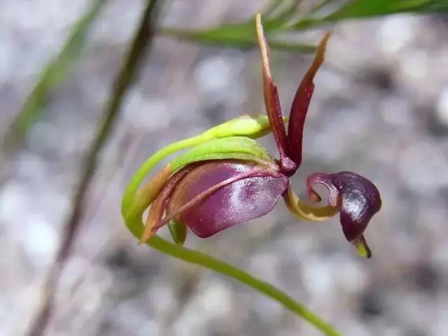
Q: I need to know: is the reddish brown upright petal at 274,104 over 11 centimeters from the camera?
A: Nope
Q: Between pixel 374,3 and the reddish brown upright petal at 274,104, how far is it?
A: 2.5 centimeters
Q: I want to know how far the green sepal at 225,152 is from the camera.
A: 8.1 centimeters
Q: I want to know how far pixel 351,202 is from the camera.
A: 8.0 centimeters
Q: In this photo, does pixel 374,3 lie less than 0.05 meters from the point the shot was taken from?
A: Nope
